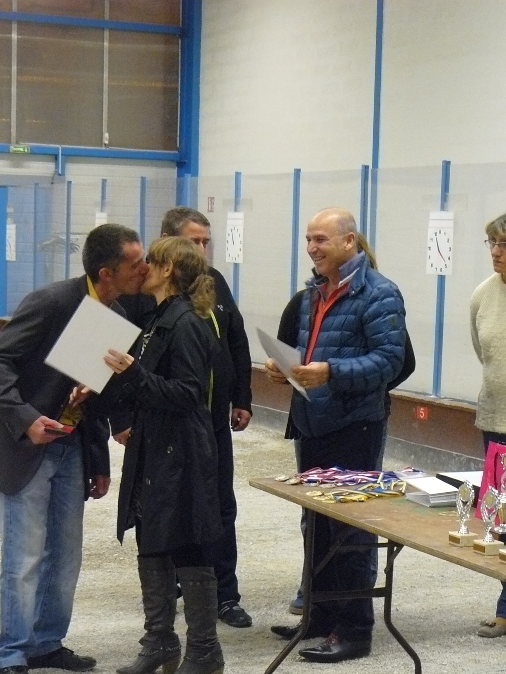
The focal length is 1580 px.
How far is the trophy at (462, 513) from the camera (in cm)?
450.2
